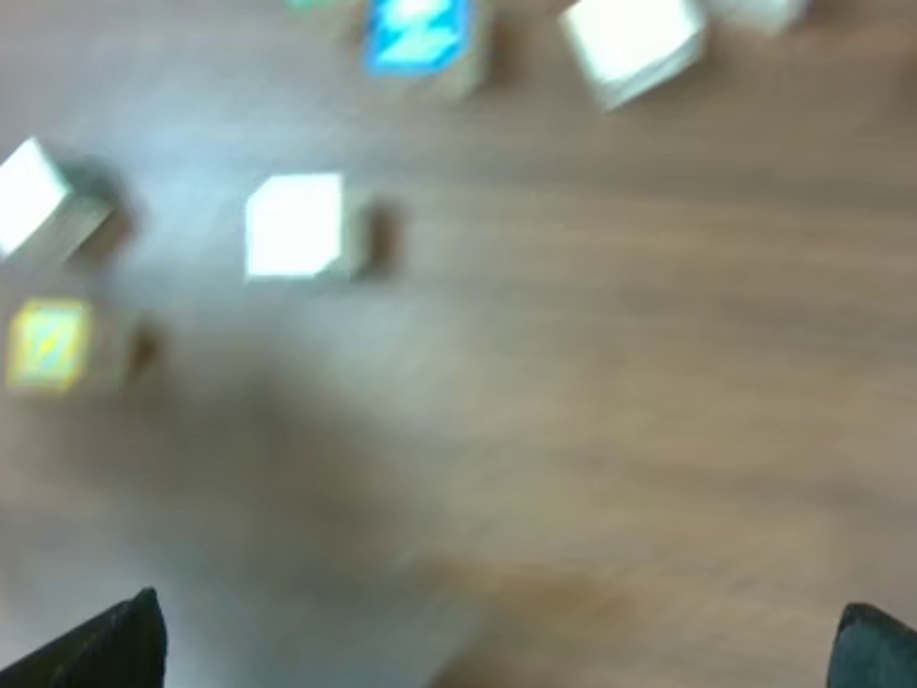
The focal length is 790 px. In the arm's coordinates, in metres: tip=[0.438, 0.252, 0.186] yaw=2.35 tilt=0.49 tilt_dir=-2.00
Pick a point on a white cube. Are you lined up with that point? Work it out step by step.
White cube: pixel (635, 27)
Spot straight below the gripper: (597, 465)
Offset right in the picture ≈ 0.015 m
Offset up in the picture ≈ 0.147 m
Picture right, in the arm's axes = (cos(yaw), sin(yaw)) = (cos(2.35), sin(2.35)) = (-0.703, 0.711)
Picture up, in the arm's axes = (-sin(yaw), cos(yaw)) = (-0.711, -0.703)
Move = offset right · picture right + offset up · picture up = 0.015 · (-0.703, 0.711) + 0.147 · (-0.711, -0.703) = (-0.115, -0.093) m
Goal = tip + move = (0.438, 0.252) + (-0.115, -0.093) = (0.323, 0.159) m
Distance to move = √((-0.115)² + (-0.093)²) = 0.148 m
Lined up (within 0.02 m)? 0.148 ≥ 0.02, so no
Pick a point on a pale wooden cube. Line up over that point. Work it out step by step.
Pale wooden cube: pixel (39, 216)
Spot straight below the gripper: (597, 465)
Offset right in the picture ≈ -0.213 m
Offset up in the picture ≈ 0.094 m
Picture right, in the arm's axes = (cos(yaw), sin(yaw)) = (cos(2.35), sin(2.35)) = (-0.703, 0.711)
Picture up, in the arm's axes = (-sin(yaw), cos(yaw)) = (-0.711, -0.703)
Move = offset right · picture right + offset up · picture up = -0.213 · (-0.703, 0.711) + 0.094 · (-0.711, -0.703) = (0.083, -0.218) m
Goal = tip + move = (0.438, 0.252) + (0.083, -0.218) = (0.521, 0.034) m
Distance to move = √(0.083² + (-0.218)²) = 0.233 m
Lined up to begin with (within 0.02 m)? 0.233 ≥ 0.02, so no
